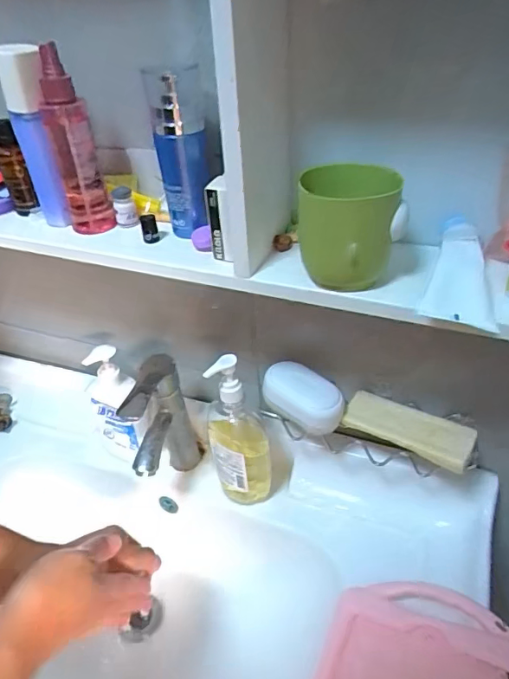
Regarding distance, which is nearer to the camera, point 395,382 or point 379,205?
point 379,205

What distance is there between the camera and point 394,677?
1.526ft

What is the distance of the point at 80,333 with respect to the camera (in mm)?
734

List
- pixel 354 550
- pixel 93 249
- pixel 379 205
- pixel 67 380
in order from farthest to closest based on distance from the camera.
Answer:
pixel 67 380, pixel 354 550, pixel 93 249, pixel 379 205

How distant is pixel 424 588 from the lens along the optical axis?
0.51 metres

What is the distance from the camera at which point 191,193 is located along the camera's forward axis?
0.45 metres

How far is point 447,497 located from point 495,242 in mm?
324

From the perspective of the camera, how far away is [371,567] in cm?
60.1

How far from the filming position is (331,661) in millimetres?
491

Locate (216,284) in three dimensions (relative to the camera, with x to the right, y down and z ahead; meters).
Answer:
(-0.033, -0.048, 0.424)

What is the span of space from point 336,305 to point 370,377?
211 millimetres

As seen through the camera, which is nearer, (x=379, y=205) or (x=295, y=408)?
(x=379, y=205)

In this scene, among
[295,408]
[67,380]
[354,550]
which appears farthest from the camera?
[67,380]

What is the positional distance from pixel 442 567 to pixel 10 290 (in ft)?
2.32

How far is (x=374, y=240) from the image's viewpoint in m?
0.35

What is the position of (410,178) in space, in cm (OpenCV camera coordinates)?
(13.9, -14.3, 43.5)

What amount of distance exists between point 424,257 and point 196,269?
204 millimetres

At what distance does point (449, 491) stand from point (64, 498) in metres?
0.54

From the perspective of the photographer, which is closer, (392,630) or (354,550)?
(392,630)

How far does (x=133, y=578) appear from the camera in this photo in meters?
0.46

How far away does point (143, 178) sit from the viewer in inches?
20.79

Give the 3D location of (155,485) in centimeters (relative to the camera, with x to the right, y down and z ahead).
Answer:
(-14.1, 20.7, 69.3)

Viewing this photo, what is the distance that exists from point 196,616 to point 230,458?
9.86 inches
